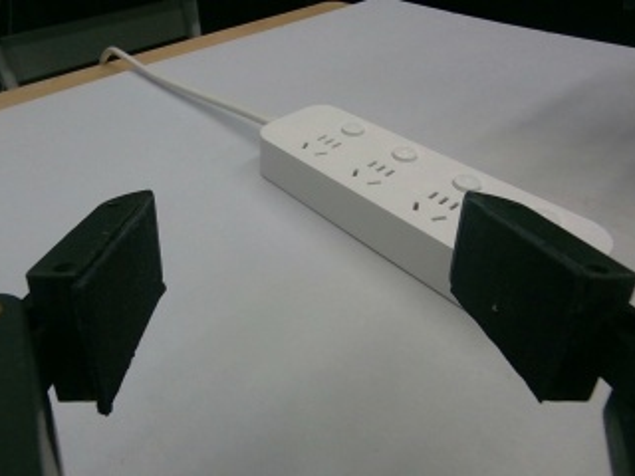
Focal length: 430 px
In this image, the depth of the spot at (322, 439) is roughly 7 inches.
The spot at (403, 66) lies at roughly 18 inches from the camera.
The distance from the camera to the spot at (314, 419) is 7 inches.
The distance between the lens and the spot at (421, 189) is 10 inches.
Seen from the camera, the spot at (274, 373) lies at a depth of 7 inches.
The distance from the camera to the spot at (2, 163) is 12 inches.
